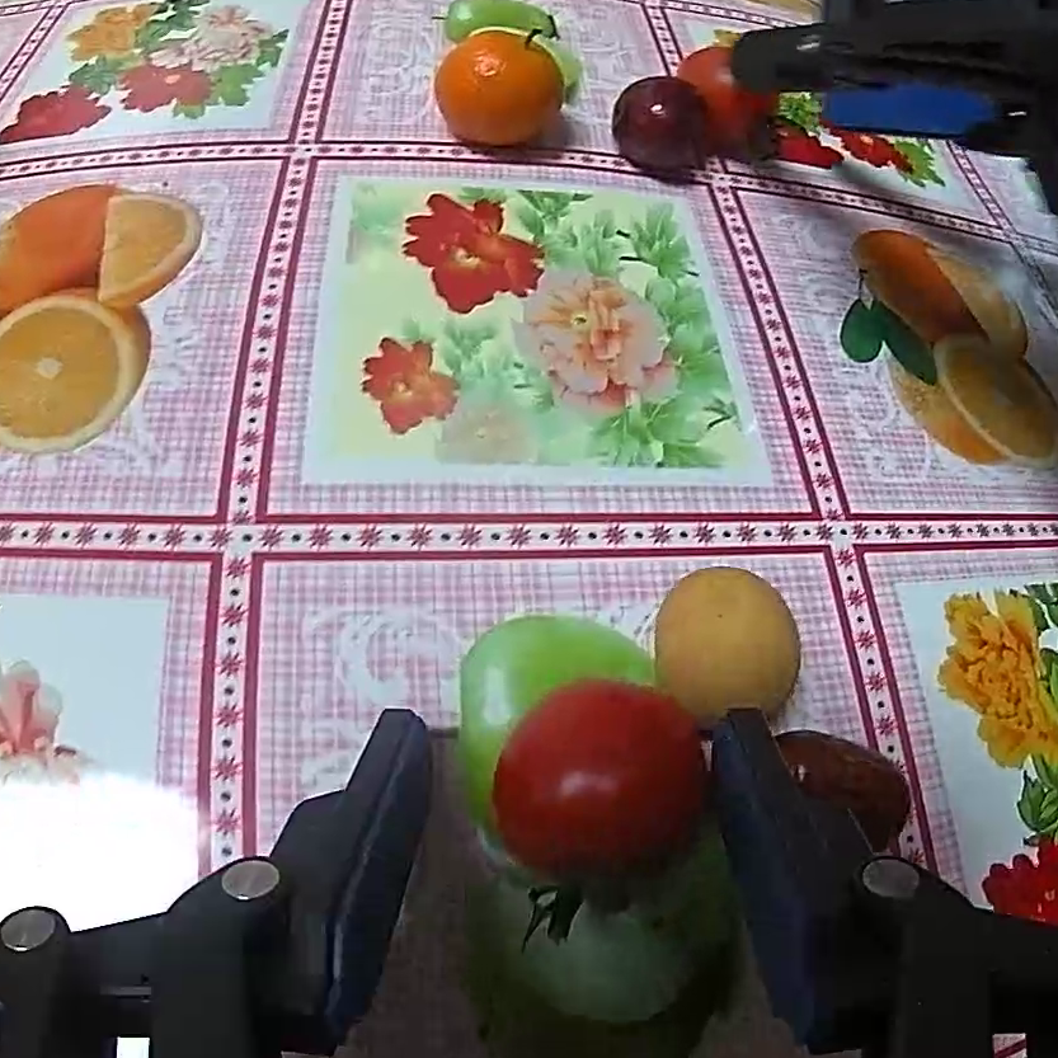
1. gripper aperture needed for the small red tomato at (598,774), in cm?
About 3.1 centimeters.
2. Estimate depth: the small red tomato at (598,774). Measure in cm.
It's 10.4 centimeters away.
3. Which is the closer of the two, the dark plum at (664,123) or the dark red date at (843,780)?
the dark red date
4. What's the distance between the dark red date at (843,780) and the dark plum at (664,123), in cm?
Somewhere around 17.4 centimeters.
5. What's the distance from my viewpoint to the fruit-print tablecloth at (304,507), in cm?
About 14.3 centimeters.
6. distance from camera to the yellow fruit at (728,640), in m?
0.125 meters from the camera.
